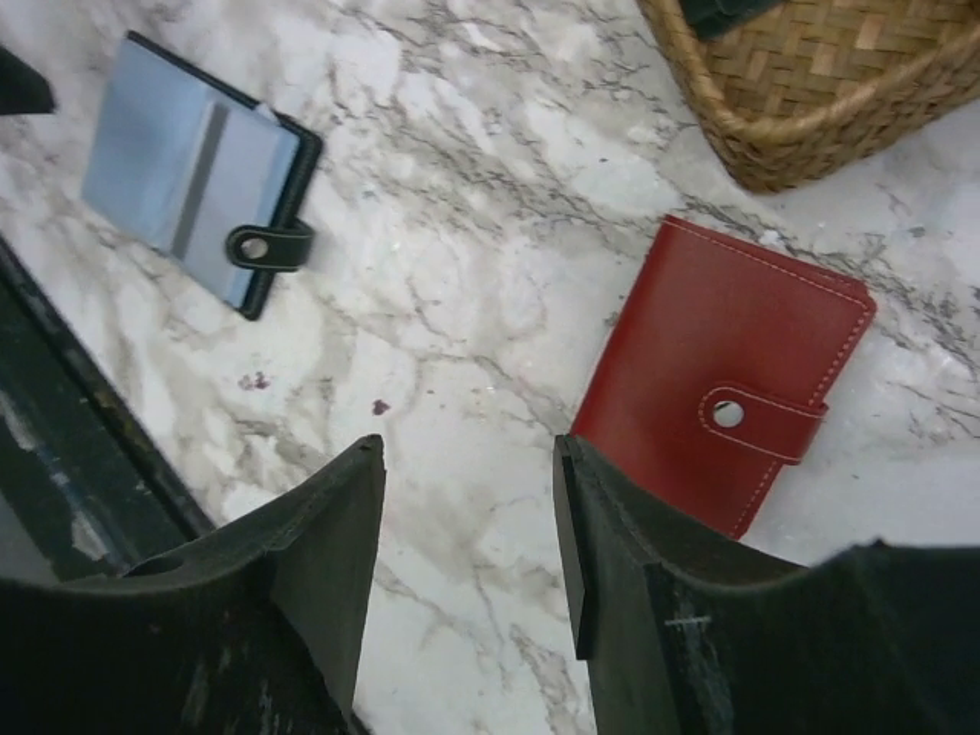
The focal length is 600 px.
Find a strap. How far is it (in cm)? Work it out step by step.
Pixel: (256, 248)
Opposite edges: (227, 253), (311, 243)
Apparent size = sqrt((311 - 227)^2 + (253 - 243)^2) = 85 px
Real size: about 3.9 cm
Depth = focal length * real size / apparent size = 600 * 3.9 / 85 = 27.5 cm
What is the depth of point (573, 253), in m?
0.248
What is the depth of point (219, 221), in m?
0.315
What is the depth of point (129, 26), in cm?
34.2
